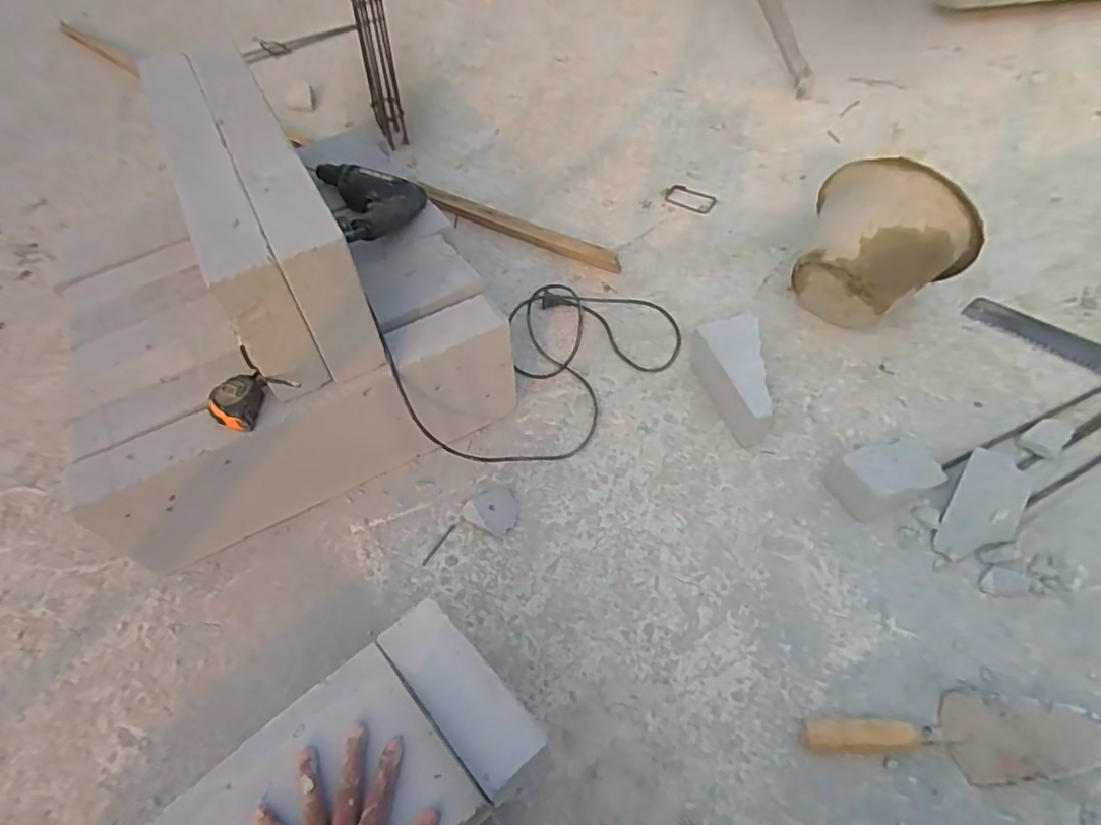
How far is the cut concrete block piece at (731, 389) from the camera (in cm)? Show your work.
Edges: (724, 318), (746, 448)
Actual span: about 20.6 cm
Apparent span = sqrt((746 - 724)^2 + (448 - 318)^2) = 132 px
Focal length: about 590 px
Depth = focal length * actual span / apparent span = 590 * 20.6 / 132 = 92.1 cm
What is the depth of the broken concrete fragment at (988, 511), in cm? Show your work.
Edges: (1001, 451), (953, 561)
Actual span: about 16.0 cm
Apparent span = sqrt((1001 - 953)^2 + (561 - 451)^2) = 120 px
Depth = focal length * actual span / apparent span = 590 * 16.0 / 120 = 78.7 cm
